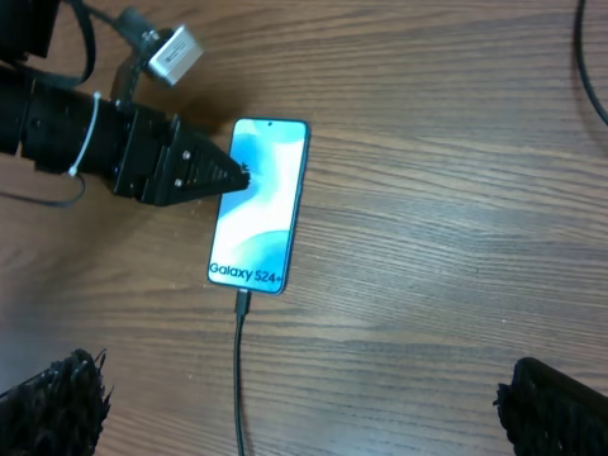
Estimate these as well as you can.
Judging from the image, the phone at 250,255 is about 6.2 inches long.
